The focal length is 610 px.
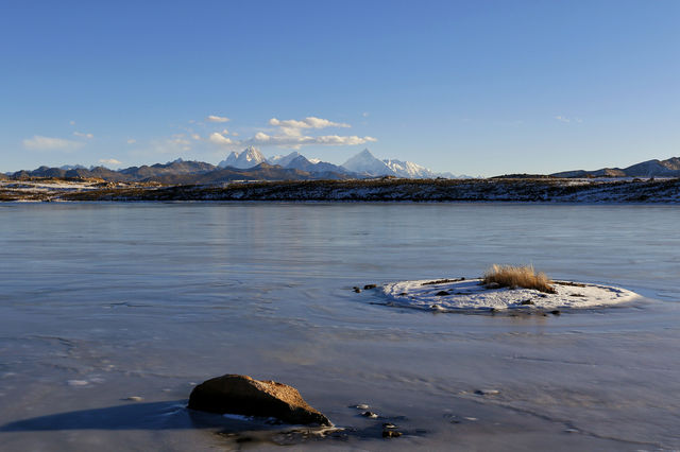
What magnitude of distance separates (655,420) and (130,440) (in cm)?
463

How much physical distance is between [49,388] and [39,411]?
2.08 feet

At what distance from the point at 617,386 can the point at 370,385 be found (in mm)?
2617

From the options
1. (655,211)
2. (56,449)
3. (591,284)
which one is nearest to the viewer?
(56,449)

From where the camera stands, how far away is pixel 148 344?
8.22 meters

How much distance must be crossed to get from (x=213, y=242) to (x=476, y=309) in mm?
15504

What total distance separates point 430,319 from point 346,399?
395cm

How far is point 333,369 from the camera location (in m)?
7.07

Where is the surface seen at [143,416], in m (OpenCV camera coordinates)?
(-1.83, 1.78, 5.66)

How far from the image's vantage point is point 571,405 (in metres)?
5.89

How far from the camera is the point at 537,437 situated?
5.15 meters

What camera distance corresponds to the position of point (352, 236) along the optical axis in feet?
87.5

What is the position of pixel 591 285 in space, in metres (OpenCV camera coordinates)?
(5.18, 1.24, 12.49)

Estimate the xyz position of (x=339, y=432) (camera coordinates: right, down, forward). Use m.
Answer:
(0.00, 1.80, 5.27)

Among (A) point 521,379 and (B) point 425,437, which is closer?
(B) point 425,437

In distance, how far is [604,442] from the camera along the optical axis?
5.03 metres

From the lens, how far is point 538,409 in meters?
5.83

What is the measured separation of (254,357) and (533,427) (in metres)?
3.56

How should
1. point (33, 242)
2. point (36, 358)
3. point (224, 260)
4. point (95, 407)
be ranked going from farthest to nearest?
point (33, 242) > point (224, 260) > point (36, 358) > point (95, 407)

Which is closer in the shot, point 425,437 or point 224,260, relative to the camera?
point 425,437

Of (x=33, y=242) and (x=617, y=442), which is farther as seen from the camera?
(x=33, y=242)

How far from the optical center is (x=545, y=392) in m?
6.30

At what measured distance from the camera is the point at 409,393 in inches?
248
